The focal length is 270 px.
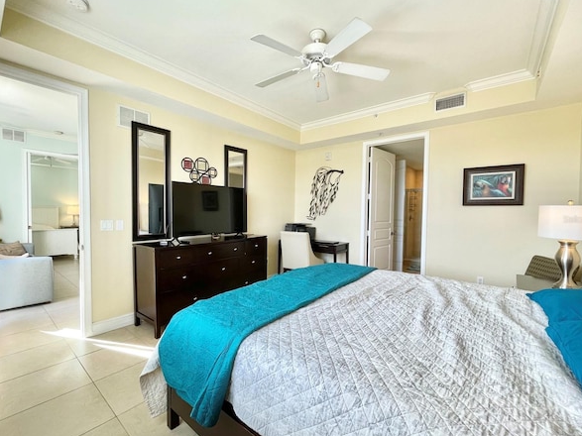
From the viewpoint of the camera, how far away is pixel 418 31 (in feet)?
7.25

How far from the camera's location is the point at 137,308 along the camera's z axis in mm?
2903

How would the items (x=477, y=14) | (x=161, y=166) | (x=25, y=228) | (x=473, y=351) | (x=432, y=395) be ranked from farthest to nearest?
(x=25, y=228)
(x=161, y=166)
(x=477, y=14)
(x=473, y=351)
(x=432, y=395)

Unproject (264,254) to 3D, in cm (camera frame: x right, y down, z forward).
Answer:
(-40, 52, 390)

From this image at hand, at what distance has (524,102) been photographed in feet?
9.53

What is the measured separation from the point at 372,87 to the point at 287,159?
6.80 feet

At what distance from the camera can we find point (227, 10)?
6.50ft

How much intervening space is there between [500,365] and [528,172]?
3.08 m

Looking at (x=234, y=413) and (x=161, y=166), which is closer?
(x=234, y=413)

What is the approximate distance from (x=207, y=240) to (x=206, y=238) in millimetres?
100

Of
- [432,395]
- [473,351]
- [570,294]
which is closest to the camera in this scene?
[432,395]

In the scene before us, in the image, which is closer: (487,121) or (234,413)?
(234,413)

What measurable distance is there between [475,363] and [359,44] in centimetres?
245

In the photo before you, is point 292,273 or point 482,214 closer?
point 292,273

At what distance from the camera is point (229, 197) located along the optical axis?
361 centimetres

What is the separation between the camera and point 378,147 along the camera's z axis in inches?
181

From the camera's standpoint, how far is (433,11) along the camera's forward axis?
1.99 metres

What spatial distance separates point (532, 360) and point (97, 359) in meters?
2.91

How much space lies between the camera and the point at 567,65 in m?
2.19

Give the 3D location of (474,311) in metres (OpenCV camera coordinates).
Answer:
(1.04, 0.54, 1.58)

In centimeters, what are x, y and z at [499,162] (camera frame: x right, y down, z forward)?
(251, -68, 334)

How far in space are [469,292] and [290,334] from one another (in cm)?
142

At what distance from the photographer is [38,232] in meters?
5.70
